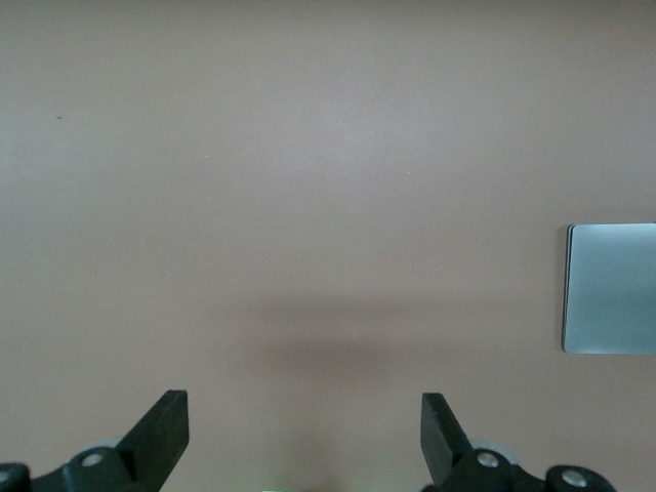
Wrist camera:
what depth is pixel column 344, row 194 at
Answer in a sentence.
The distance between the lens and pixel column 344, row 194 is 63.7 centimeters.

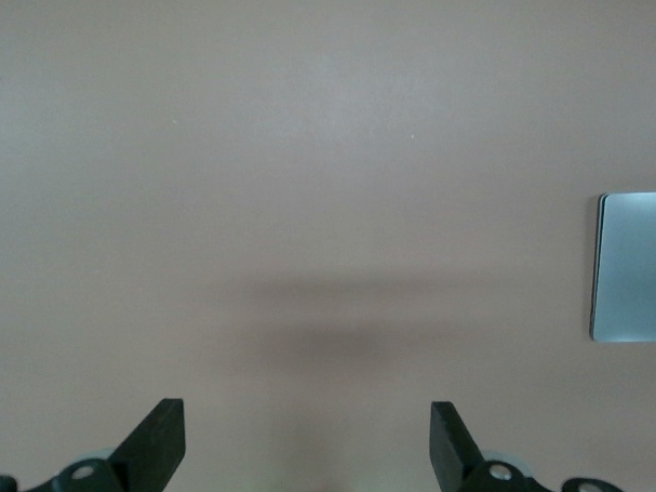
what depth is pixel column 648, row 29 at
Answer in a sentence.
The distance between the lens and pixel column 648, row 29 is 51.8 centimeters.

